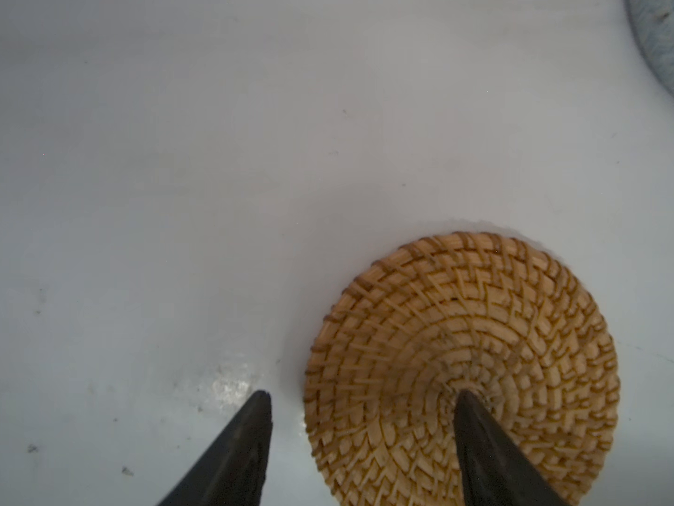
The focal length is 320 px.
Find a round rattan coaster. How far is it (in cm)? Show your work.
Position in the image: (478, 327)
Endpoints: (305, 375), (618, 375)
Apparent span = 618 - 305 = 313 px
Real span ≈ 10.5 cm
Depth = focal length × real span / apparent span = 320 × 10.5 / 313 = 10.7 cm
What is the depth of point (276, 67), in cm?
9.8
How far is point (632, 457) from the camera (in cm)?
11.3
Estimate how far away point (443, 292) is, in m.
0.102
